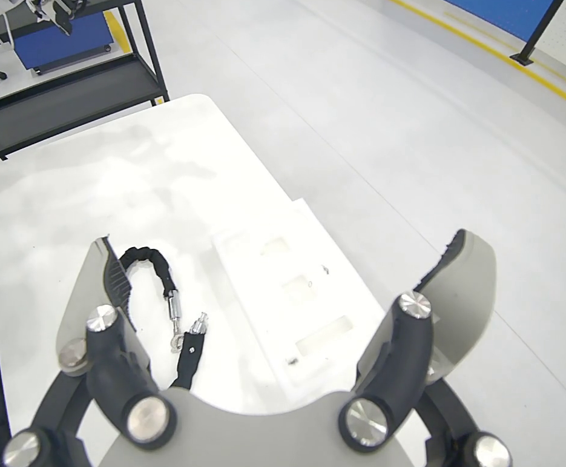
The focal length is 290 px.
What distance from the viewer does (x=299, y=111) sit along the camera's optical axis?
162.7 cm

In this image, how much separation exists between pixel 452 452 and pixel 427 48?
8.613 feet

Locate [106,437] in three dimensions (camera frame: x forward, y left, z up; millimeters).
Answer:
(408, 260, -301)

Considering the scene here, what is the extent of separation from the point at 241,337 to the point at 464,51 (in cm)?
260.6

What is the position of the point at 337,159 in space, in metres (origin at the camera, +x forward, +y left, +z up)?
(1.460, -0.271, 0.372)

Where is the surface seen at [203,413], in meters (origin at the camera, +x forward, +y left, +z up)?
(0.062, 0.017, -0.039)

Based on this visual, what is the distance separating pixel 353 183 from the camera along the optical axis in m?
1.390

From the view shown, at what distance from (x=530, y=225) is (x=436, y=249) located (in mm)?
516

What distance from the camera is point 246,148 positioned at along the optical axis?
700 mm

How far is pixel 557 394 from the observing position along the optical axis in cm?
98.3

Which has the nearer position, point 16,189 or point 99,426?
point 99,426

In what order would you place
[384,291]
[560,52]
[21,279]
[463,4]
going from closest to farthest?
[21,279] < [384,291] < [560,52] < [463,4]

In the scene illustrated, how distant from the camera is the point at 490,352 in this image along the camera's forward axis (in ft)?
3.452

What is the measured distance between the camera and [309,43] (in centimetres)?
198.5

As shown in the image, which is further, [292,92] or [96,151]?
[292,92]

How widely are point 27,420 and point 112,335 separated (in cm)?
54.3

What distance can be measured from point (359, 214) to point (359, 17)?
1919 mm

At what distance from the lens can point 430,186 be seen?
1409 mm

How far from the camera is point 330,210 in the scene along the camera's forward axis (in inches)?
51.74

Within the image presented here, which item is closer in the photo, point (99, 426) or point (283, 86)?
point (99, 426)

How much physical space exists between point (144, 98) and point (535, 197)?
184.8 centimetres

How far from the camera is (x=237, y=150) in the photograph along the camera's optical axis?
69.5cm

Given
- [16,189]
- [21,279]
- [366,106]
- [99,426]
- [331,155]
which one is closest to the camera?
[99,426]
